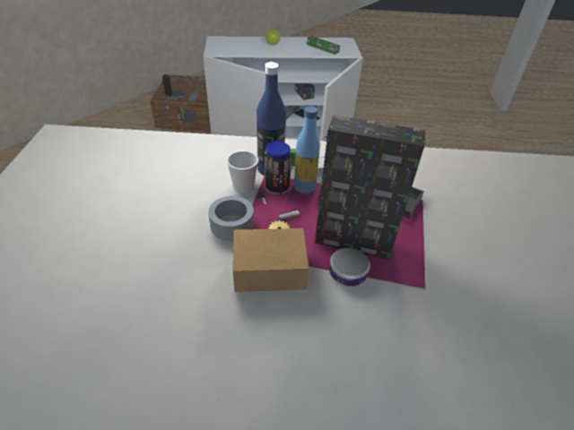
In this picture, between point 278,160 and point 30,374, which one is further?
point 278,160

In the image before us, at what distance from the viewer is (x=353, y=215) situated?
889mm

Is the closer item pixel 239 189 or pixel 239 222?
pixel 239 222

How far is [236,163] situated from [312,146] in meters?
0.217

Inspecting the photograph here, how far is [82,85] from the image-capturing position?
112.49 inches

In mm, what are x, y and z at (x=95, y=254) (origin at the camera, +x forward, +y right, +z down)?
(935, -427, 89)

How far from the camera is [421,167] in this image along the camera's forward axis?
121.4cm

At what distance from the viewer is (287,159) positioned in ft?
3.371

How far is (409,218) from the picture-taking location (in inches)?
41.31

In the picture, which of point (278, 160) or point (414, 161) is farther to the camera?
point (278, 160)

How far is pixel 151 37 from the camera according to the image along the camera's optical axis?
307.3 centimetres

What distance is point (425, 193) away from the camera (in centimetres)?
113.0

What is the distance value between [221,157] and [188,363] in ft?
2.076

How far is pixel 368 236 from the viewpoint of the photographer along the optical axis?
920 mm

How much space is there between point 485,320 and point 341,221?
0.352m

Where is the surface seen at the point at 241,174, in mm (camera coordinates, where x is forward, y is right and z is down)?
(1046, -113, -102)

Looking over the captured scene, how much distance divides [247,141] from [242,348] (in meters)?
0.689
